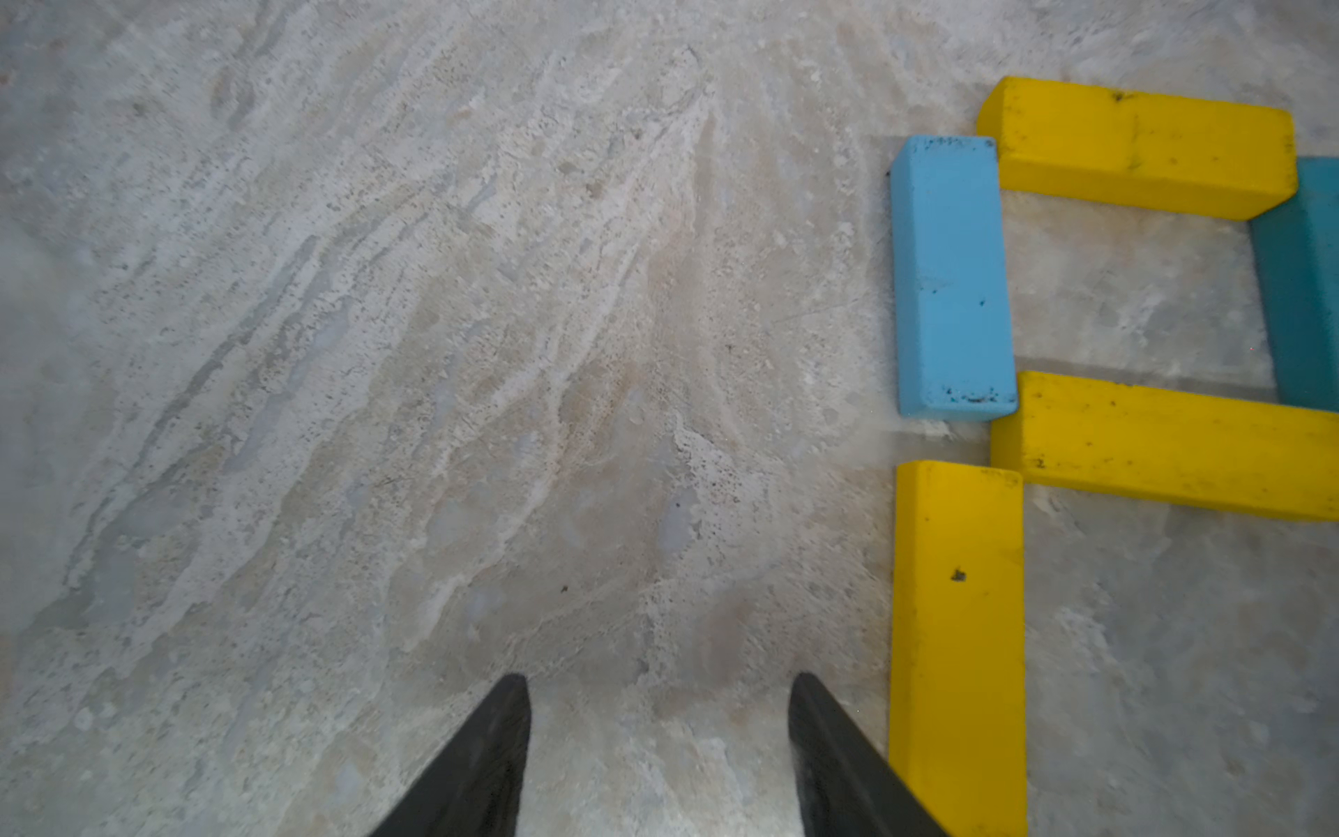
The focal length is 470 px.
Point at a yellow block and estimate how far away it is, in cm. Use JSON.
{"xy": [1095, 144], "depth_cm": 15.1}
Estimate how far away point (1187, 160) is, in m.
0.149
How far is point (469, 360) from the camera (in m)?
0.161
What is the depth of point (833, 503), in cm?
14.9
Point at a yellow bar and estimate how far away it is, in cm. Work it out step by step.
Pixel: (1146, 443)
Opposite edges: (1161, 499), (1176, 392)
Size in the image = sqrt((1176 - 1161)^2 + (499 - 392)^2) = 108 px
Real size ≈ 3.0 cm
Depth = focal length * real size / size in the image = 470 * 3.0 / 108 = 13.1 cm
